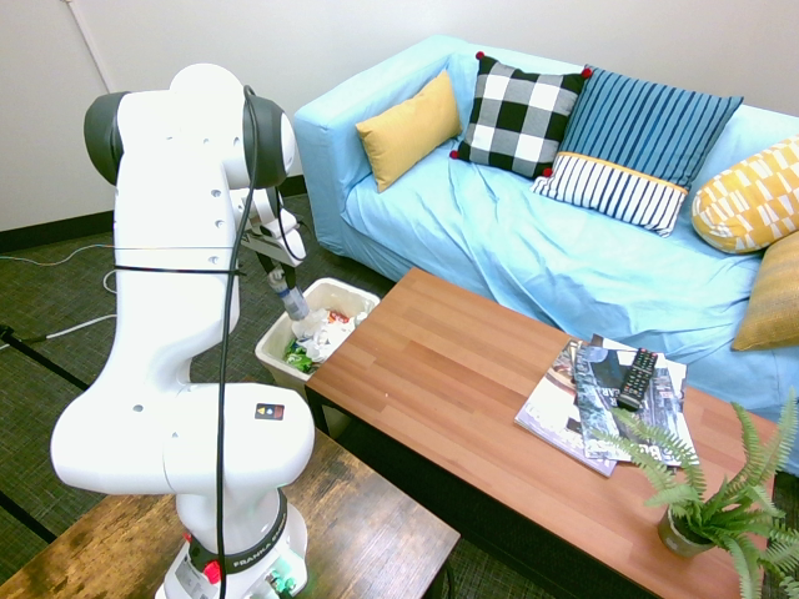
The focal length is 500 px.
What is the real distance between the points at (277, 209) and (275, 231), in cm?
8.9
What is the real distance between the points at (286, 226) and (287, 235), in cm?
2.1
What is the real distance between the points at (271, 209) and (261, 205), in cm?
2.0
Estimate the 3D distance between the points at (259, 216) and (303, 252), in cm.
17.0
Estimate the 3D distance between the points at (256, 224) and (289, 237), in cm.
11.1
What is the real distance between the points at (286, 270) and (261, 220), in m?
0.22
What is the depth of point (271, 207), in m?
0.93
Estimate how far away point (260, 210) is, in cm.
92.4
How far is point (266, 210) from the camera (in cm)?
92.9
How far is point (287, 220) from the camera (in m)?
1.04
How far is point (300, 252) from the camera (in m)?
1.07
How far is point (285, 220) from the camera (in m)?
1.04
